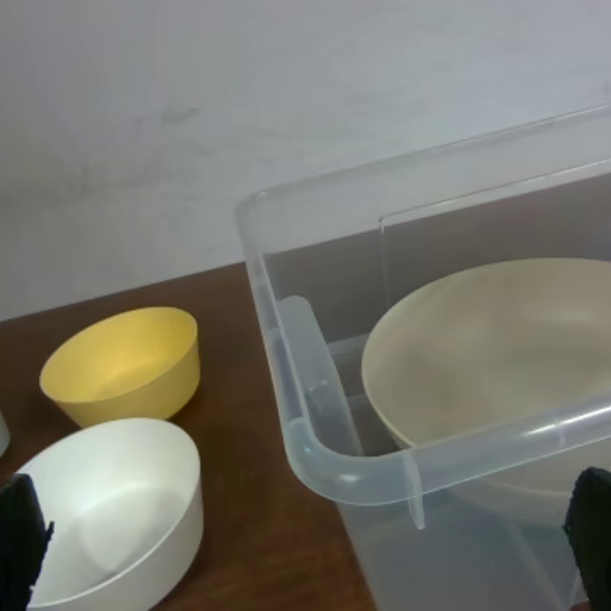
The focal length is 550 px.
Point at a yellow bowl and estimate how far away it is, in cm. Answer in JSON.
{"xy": [124, 370], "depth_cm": 44.6}
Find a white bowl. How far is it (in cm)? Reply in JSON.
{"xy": [116, 477], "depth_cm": 33.9}
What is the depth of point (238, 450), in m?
0.364
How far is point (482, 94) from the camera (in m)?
0.582
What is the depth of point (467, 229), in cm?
41.1
